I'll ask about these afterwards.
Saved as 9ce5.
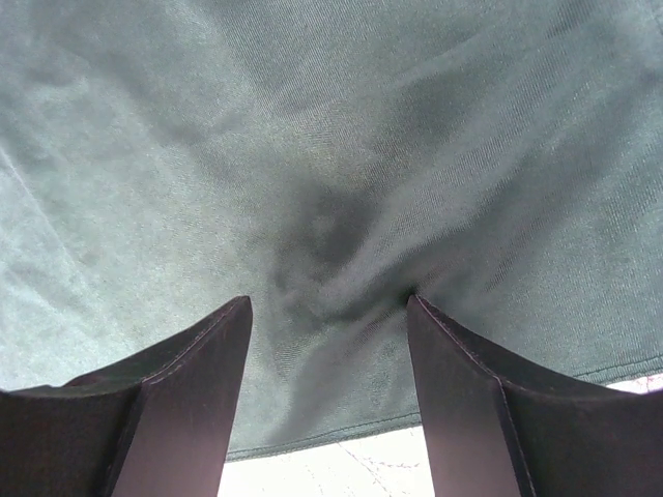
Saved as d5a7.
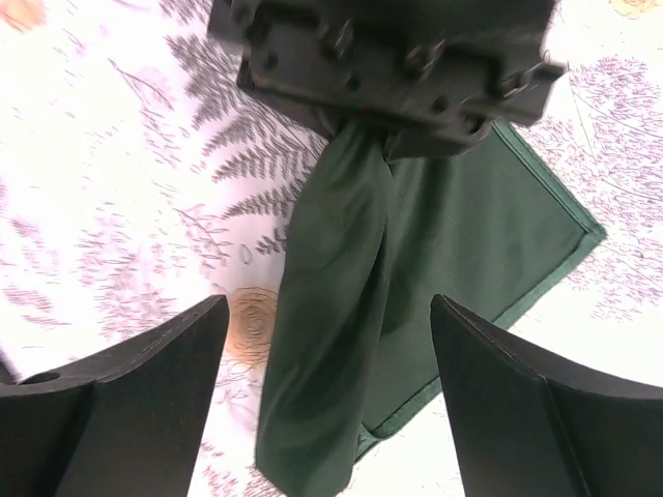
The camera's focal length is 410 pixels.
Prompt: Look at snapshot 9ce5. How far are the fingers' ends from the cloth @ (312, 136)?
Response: Distance from the fingertips to the cloth @ (312, 136): 6.2 centimeters.

